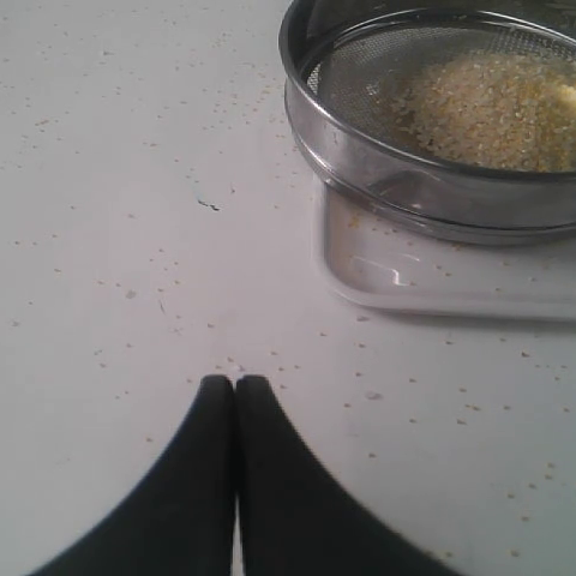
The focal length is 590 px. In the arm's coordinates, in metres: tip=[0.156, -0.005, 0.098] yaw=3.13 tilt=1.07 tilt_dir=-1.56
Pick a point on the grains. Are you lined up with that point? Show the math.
Grains: at (497, 114)
Spot straight below the gripper: (245, 567)
Offset right in the image ~ 0.133 m
Offset up in the image ~ 0.200 m
Image right, in the arm's axes = (cos(yaw), sin(yaw)) = (cos(3.13), sin(3.13)) = (-1.000, 0.012)
Image up, in the arm's axes = (-sin(yaw), cos(yaw)) = (-0.012, -1.000)
Move = offset right * image right + offset up * image up = 0.133 * (-1.000, 0.012) + 0.200 * (-0.012, -1.000) = (-0.135, -0.198) m
Goal = tip + move = (0.156, -0.005) + (-0.135, -0.198) = (0.021, -0.203) m
Distance to move = sqrt((-0.135)**2 + (-0.198)**2) = 0.240 m
Lined up (within 0.02 m)? 0.240 >= 0.02, so no
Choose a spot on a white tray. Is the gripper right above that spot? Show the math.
White tray: at (419, 282)
Spot straight below the gripper: (245, 567)
Offset right in the image ~ 0.083 m
Offset up in the image ~ 0.118 m
Image right, in the arm's axes = (cos(yaw), sin(yaw)) = (cos(3.13), sin(3.13)) = (-1.000, 0.012)
Image up, in the arm's axes = (-sin(yaw), cos(yaw)) = (-0.012, -1.000)
Move = offset right * image right + offset up * image up = 0.083 * (-1.000, 0.012) + 0.118 * (-0.012, -1.000) = (-0.084, -0.117) m
Goal = tip + move = (0.156, -0.005) + (-0.084, -0.117) = (0.072, -0.122) m
Distance to move = sqrt((-0.084)**2 + (-0.117)**2) = 0.144 m
Lined up (within 0.02 m)? 0.144 >= 0.02, so no
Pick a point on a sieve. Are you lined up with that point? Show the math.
Sieve: at (407, 180)
Spot straight below the gripper: (245, 567)
Offset right in the image ~ 0.073 m
Offset up in the image ~ 0.139 m
Image right, in the arm's axes = (cos(yaw), sin(yaw)) = (cos(3.13), sin(3.13)) = (-1.000, 0.012)
Image up, in the arm's axes = (-sin(yaw), cos(yaw)) = (-0.012, -1.000)
Move = offset right * image right + offset up * image up = 0.073 * (-1.000, 0.012) + 0.139 * (-0.012, -1.000) = (-0.075, -0.138) m
Goal = tip + move = (0.156, -0.005) + (-0.075, -0.138) = (0.081, -0.143) m
Distance to move = sqrt((-0.075)**2 + (-0.138)**2) = 0.157 m
Lined up (within 0.02 m)? 0.157 >= 0.02, so no
